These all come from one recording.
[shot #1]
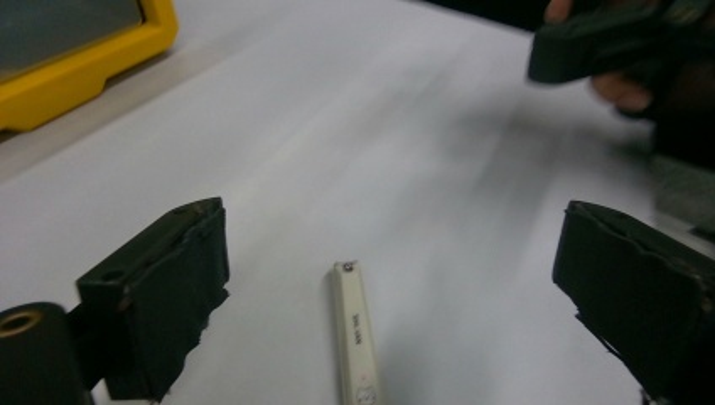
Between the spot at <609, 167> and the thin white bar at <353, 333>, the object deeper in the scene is the spot at <609, 167>.
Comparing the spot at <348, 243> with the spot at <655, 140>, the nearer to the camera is the spot at <348, 243>.
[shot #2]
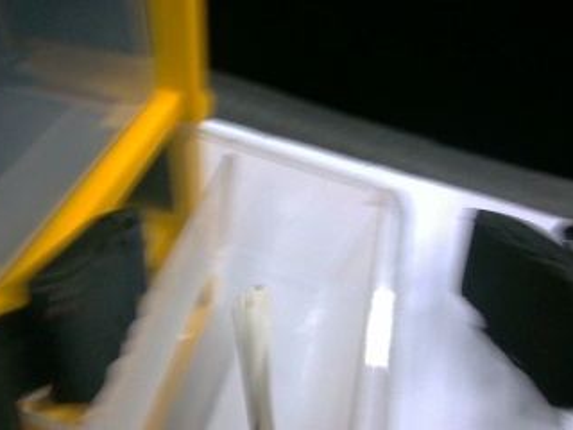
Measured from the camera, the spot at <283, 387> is 30 centimeters away.
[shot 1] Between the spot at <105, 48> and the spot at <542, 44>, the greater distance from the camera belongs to the spot at <105, 48>.
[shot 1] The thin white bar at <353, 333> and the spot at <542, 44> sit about 13 centimeters from each other.
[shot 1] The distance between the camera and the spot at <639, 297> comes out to 7 centimeters.
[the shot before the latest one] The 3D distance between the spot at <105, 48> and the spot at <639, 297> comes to 31 centimeters.
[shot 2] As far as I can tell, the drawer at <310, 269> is 21 centimeters from the camera.
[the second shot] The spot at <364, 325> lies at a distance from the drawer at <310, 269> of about 8 centimeters.
